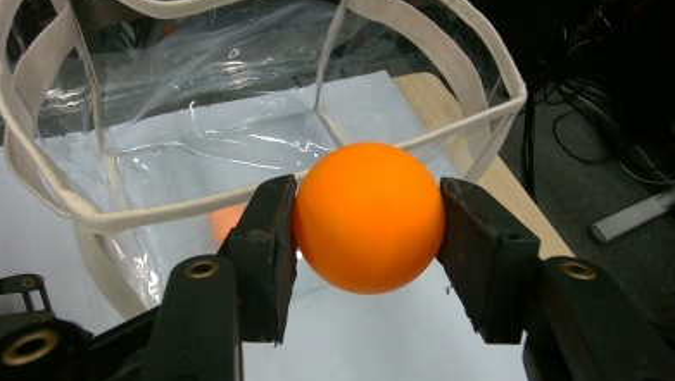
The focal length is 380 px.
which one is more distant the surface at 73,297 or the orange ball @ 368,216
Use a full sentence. In this photo, of the surface at 73,297 and the orange ball @ 368,216, the more distant one is the surface at 73,297.
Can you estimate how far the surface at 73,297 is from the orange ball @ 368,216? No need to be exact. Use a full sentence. A string stretched from the orange ball @ 368,216 to the surface at 73,297 would measure 323 mm.
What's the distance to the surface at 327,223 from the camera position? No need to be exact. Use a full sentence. Measured from the camera, the surface at 327,223 is 87 mm away.
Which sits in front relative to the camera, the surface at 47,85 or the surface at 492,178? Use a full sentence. Comparing the surface at 47,85 and the surface at 492,178, the smaller distance from the camera belongs to the surface at 47,85.
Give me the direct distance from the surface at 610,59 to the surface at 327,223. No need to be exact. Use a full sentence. From the surface at 610,59 to the surface at 327,223 it is 2020 mm.
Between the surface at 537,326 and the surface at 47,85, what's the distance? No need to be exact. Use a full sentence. The straight-line distance between the surface at 537,326 and the surface at 47,85 is 271 mm.
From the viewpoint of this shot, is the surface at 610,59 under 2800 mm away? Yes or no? yes
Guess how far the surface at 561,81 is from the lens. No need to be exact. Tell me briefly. The camera depth at the surface at 561,81 is 1676 mm.
